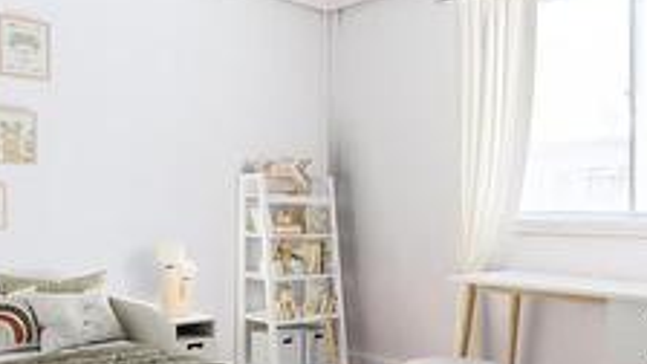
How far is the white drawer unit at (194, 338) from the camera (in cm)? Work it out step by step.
Opposite edges: (198, 312), (198, 356)
Real size ≈ 22.4 cm
Apparent size = 356 - 312 = 44 px
Focal length ≈ 690 px
Distance from the camera = focal length · real size / apparent size = 690 · 22.4 / 44 = 351.3 cm
